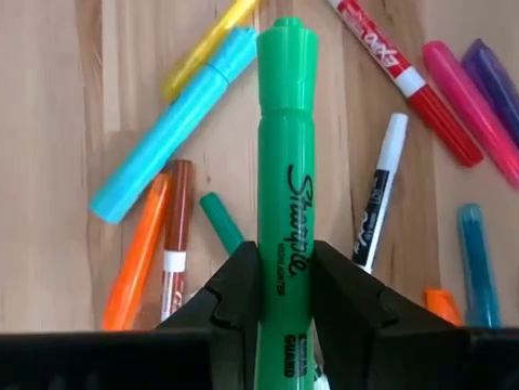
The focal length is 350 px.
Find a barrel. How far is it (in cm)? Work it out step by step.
Position in the image: (285, 284)
Edge pixels: (259, 252), (311, 252)
Size in pixels = 311 - 259 = 52 px
Actual size ≈ 1.4 cm
Depth = focal length · actual size / size in pixels = 350 · 1.4 / 52 = 9.4 cm
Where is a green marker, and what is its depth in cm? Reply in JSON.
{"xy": [285, 163], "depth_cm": 9.4}
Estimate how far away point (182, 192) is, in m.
0.18
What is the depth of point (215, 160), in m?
0.18
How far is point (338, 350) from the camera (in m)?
0.07
